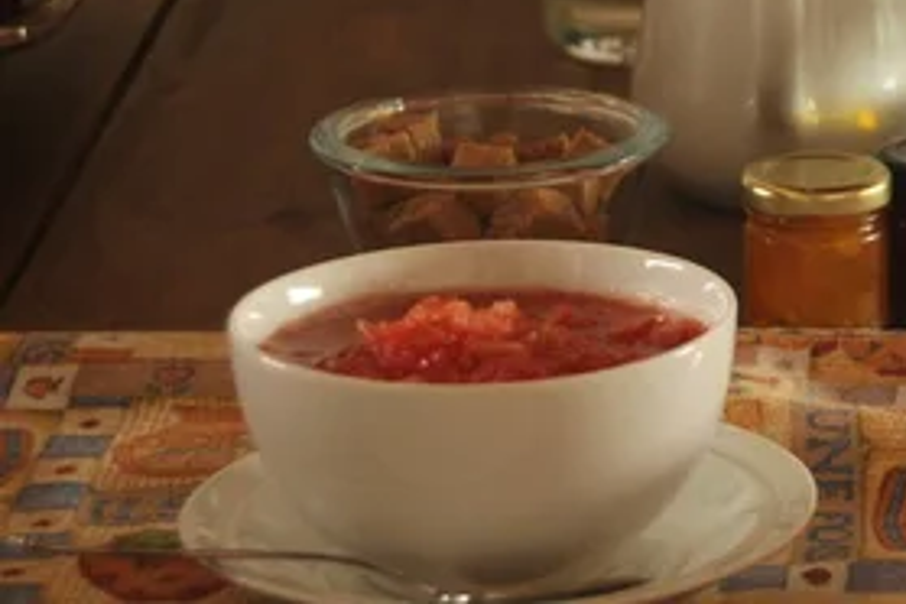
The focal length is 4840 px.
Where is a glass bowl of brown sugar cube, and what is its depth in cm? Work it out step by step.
Position in the image: (485, 167)
Edges: (332, 173), (667, 141)
Apparent size = √((667 - 332)² + (173 - 141)²) = 337 px
Actual size ≈ 10.4 cm
Depth = focal length × actual size / apparent size = 4840 × 10.4 / 337 = 149.4 cm
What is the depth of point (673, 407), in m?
1.247
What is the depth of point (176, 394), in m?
1.416
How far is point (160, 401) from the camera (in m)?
1.411
